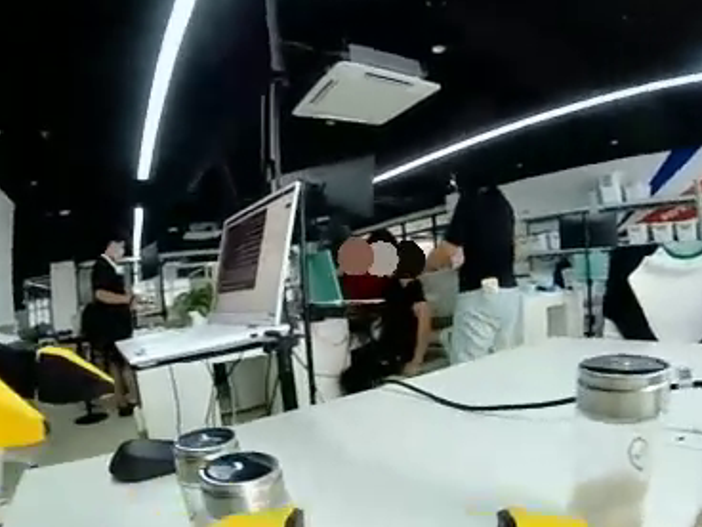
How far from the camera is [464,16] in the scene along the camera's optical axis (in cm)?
263.0

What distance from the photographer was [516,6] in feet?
7.937

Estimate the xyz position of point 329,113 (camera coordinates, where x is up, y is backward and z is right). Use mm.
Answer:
(1355, -3457, -220)

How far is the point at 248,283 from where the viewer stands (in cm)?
74.7

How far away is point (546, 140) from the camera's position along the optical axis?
15.943 ft

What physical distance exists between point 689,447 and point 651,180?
5.336 meters

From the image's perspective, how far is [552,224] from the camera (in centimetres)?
515.3

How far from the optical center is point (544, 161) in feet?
17.426

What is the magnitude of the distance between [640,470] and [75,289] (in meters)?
6.185

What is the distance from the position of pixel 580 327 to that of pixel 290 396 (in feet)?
12.395

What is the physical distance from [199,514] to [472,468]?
0.243 meters

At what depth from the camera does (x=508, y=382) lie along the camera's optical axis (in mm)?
596

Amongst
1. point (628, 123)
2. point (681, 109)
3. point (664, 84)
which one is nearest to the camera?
point (664, 84)

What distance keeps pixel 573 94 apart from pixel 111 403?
19.005ft

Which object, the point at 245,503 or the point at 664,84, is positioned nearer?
the point at 245,503

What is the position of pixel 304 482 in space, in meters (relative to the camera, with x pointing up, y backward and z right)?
(-0.199, -0.331, -0.048)

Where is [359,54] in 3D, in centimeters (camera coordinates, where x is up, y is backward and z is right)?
(159.7, -276.8, 2.2)

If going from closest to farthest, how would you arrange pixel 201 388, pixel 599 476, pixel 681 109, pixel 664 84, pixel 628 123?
pixel 599 476 → pixel 201 388 → pixel 664 84 → pixel 681 109 → pixel 628 123

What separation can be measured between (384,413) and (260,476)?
0.382 metres

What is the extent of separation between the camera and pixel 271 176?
0.828 metres

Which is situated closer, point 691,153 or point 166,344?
point 166,344

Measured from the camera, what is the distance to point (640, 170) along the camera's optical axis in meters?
4.207
